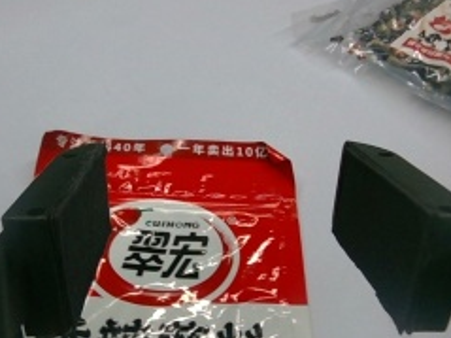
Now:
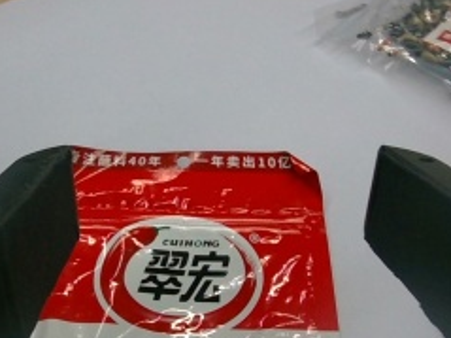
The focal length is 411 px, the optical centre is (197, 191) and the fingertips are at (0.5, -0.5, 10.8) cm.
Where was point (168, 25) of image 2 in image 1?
[153, 21]
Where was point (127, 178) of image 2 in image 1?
[112, 162]
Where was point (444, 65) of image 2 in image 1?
[407, 69]
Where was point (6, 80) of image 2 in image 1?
out of view
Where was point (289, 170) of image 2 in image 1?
[265, 159]
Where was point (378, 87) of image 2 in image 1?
[348, 87]
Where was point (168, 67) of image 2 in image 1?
[152, 60]
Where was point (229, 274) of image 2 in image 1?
[207, 253]
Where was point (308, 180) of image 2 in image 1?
[282, 168]
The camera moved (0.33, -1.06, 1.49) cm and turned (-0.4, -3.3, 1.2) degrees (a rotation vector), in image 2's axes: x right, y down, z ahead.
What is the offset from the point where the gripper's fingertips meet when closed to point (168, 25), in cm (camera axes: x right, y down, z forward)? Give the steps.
Same point in image 1: (153, 21)
Lens distortion: small
Without the rotation = (153, 21) rotated by (0.4, 3.3, -1.2) degrees = (173, 19)
Shift in y = 19 − 25 = -6 px, too small to triangulate
Estimated depth ≈ 34.1 cm
Right of the camera = (x − centre x) × depth / focal length = (168 − 197) × 34.1 / 411 = -2.4 cm
Down from the camera = (y − centre y) × depth / focal length = (25 − 191) × 34.1 / 411 = -13.8 cm
From the fingertips = (right, down, depth) − fingertips = (-2.4, -13.8, 34.1) − (0.5, -0.5, 10.8) = (-2.9, -13.3, 23.3) cm
Between the fingers? no
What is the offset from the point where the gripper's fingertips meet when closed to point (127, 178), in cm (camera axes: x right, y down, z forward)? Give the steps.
Same point in image 1: (112, 162)
Lens distortion: small
Without the rotation = (112, 162) rotated by (0.4, 3.3, -1.2) degrees = (136, 161)
Shift in y = 161 − 178 = -17 px
Pixels from centre = 161 − 191 = -30 px
Depth = (focal length × move down − pixels from centre × move ahead) / shift = (411 × (-1.06) − (-30) × 1.49) / (-17) = (-435.66 − (-44.7)) / (-17) = -390.96 / (-17) = 23.0 cm
Right of the camera = (x − centre x) × depth / focal length = (127 − 197) × 23.0 / 411 = -3.9 cm
Down from the camera = (y − centre y) × depth / focal length = (178 − 191) × 23.0 / 411 = -0.7 cm
From the fingertips = (right, down, depth) − fingertips = (-3.9, -0.7, 23.0) − (0.5, -0.5, 10.8) = (-4.4, -0.2, 12.2) cm
Between the fingers? no
